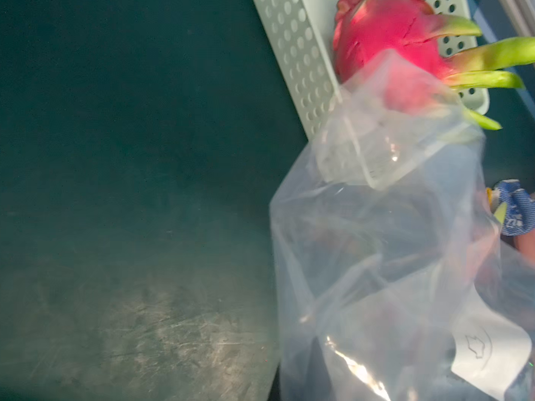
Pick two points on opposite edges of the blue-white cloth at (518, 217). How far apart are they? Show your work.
Real size ≈ 8.5 cm
Edge pixels: (515, 235), (524, 190)
Apparent size = sqrt((524 - 515)^2 + (235 - 190)^2) = 46 px
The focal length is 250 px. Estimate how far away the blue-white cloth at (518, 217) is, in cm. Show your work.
Distance from the camera = focal length * real size / apparent size = 250 * 8.5 / 46 = 46.2 cm
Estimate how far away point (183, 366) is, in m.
0.230
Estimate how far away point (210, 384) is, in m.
0.242
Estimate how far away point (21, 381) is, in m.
0.177
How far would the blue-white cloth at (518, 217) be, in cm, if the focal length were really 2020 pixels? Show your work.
Distance from the camera = focal length * real size / apparent size = 2020 * 8.5 / 46 = 373.3 cm
